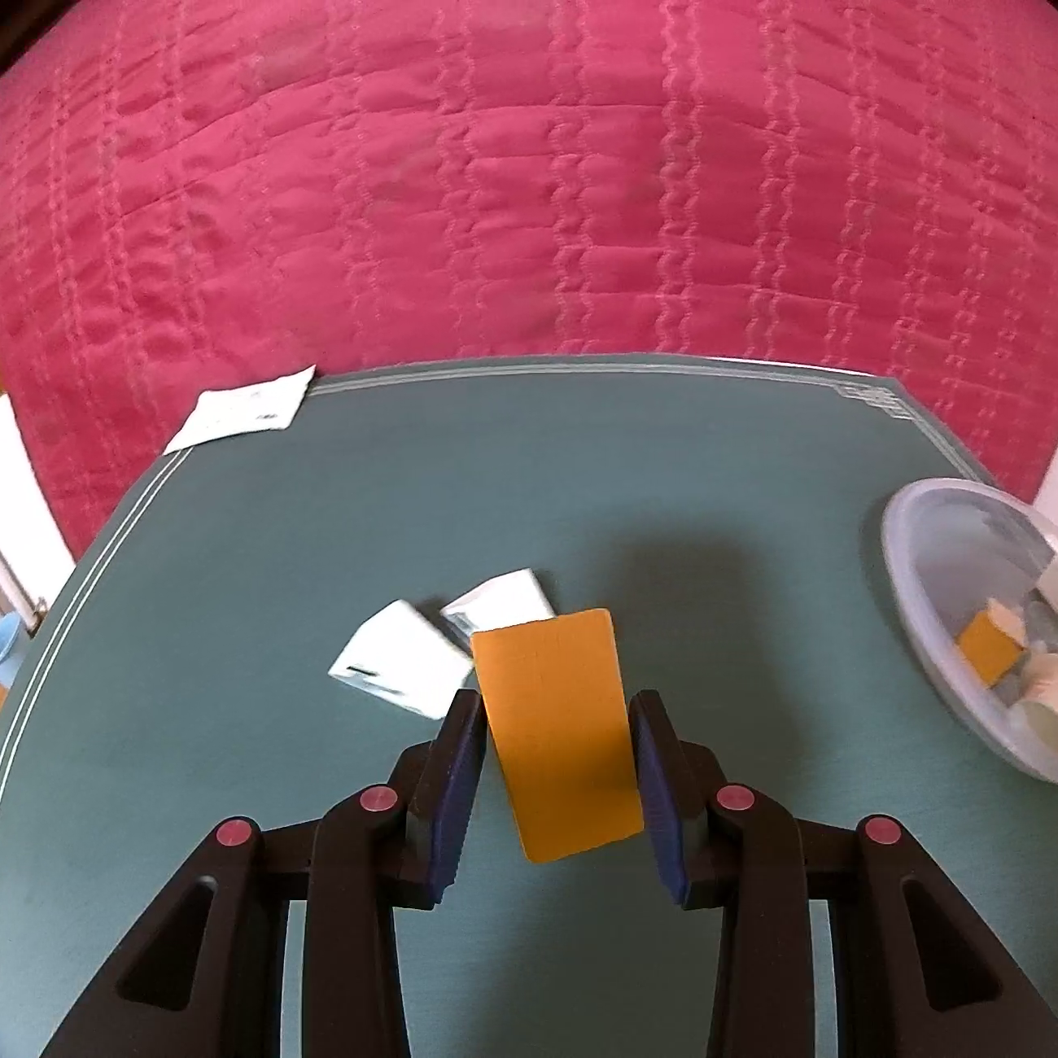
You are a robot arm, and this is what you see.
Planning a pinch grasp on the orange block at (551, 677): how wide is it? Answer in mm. My estimate is 28 mm.
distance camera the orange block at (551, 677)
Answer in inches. Close to 3.9 in.
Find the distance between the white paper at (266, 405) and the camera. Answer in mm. It's 388 mm away.
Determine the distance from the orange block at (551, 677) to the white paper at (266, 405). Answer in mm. My estimate is 433 mm.
